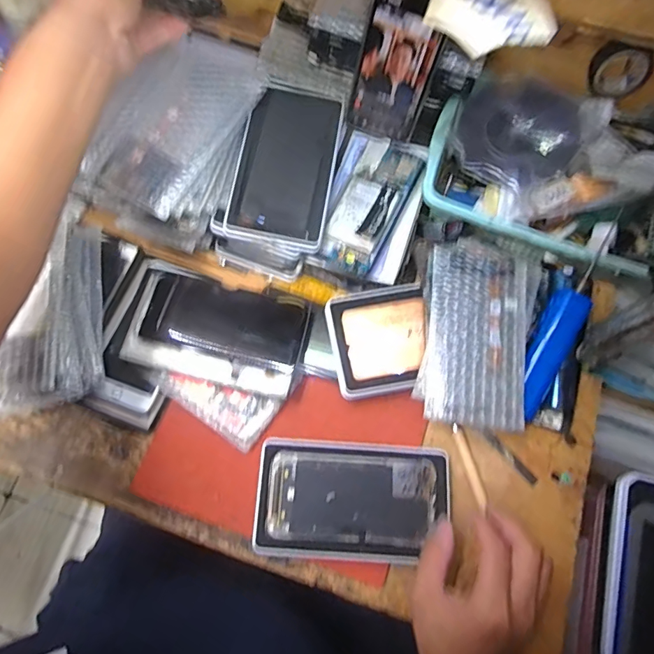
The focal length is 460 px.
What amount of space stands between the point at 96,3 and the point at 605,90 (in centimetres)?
48.8

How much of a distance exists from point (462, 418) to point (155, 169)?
14.87 inches

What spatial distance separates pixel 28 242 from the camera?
0.315 m

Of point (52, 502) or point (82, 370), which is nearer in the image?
point (82, 370)

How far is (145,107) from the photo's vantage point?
1.523 ft

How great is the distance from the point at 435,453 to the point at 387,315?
0.473 feet

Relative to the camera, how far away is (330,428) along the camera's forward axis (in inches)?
18.21

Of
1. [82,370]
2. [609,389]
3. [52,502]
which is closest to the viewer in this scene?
[82,370]

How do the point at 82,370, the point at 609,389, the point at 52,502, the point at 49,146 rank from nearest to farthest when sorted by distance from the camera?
1. the point at 49,146
2. the point at 82,370
3. the point at 609,389
4. the point at 52,502

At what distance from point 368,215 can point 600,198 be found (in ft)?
0.778

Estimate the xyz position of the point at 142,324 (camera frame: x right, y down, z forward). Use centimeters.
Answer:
(-18.8, -0.2, 46.7)

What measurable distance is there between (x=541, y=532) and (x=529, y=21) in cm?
44.0

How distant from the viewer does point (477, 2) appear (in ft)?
0.459

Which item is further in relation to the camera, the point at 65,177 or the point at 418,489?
the point at 418,489

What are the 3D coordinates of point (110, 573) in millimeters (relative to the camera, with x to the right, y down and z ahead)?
(-262, 298, 554)

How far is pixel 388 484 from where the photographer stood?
1.439ft

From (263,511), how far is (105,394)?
0.636 feet

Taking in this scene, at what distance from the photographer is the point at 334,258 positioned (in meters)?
0.483

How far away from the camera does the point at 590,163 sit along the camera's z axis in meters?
0.488

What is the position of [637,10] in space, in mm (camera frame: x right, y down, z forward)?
(88, -89, 129)

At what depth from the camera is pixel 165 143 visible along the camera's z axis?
0.455 meters

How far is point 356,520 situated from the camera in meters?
0.427

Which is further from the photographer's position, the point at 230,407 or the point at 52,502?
the point at 52,502
